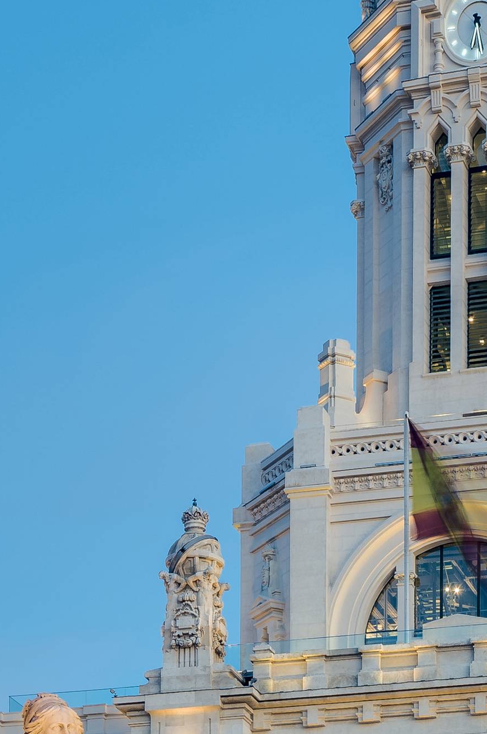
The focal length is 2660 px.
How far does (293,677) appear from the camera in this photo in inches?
3013

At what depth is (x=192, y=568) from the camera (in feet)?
253

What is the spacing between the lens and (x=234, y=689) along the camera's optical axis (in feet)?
246

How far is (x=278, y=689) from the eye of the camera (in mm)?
76200

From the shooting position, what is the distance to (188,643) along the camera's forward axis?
7590 cm

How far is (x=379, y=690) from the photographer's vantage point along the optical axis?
7434 centimetres

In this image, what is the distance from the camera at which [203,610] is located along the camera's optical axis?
3007 inches

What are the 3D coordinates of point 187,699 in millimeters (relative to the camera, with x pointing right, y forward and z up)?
(-1594, 74807, -9369)

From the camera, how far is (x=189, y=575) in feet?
253

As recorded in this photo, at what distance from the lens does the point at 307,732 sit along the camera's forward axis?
75239 millimetres
